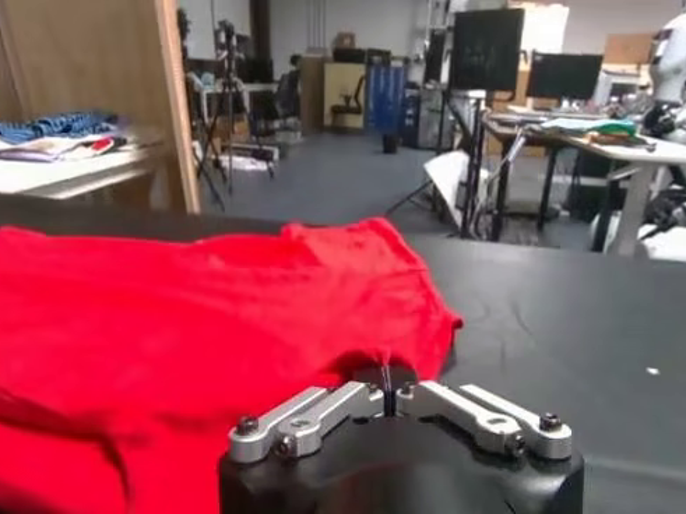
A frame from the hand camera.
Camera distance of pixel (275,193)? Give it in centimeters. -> 384.5 centimeters
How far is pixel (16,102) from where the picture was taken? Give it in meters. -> 1.447 meters
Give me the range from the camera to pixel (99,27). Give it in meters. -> 1.376 meters
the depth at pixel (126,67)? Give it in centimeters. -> 141.9 centimeters
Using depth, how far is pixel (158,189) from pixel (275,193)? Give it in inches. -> 102.2 inches
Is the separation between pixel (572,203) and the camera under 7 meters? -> yes
